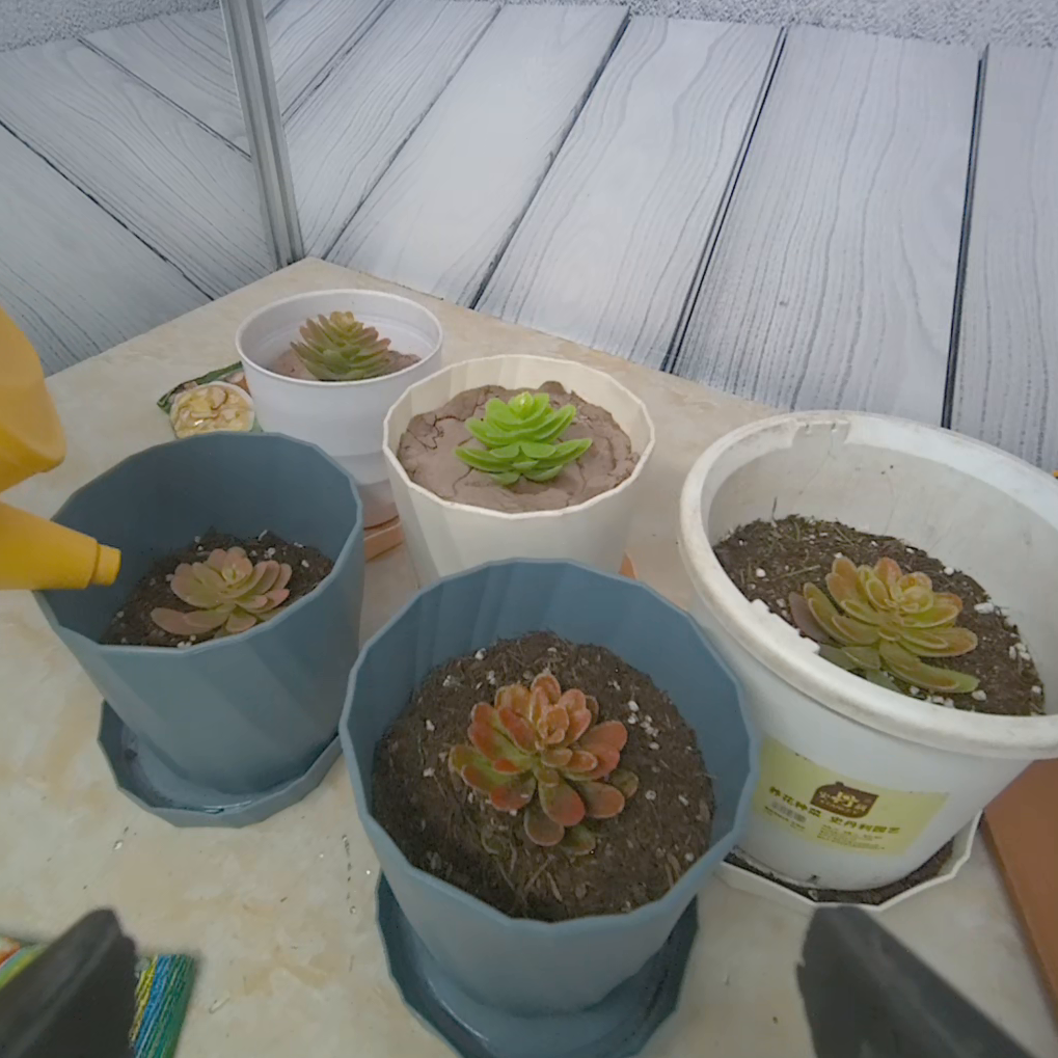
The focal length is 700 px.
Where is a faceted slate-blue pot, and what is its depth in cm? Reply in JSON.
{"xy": [499, 954], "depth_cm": 20.1}
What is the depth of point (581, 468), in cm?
35.7
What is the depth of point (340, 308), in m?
0.49
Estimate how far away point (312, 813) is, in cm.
34.0
